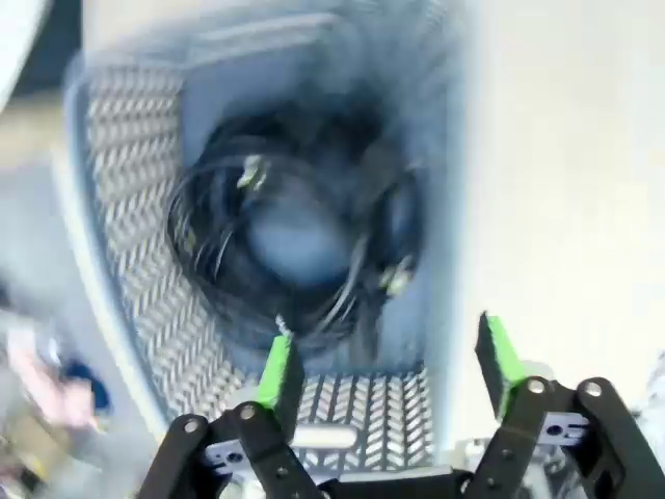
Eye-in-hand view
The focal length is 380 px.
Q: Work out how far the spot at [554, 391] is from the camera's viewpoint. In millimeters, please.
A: 89mm
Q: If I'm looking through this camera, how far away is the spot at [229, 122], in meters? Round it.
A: 0.29m
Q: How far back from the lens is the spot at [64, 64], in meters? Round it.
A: 0.34m
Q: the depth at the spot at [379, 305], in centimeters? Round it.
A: 32cm
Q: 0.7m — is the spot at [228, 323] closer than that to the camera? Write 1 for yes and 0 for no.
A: 1
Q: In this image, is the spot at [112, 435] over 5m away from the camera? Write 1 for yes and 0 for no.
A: 0
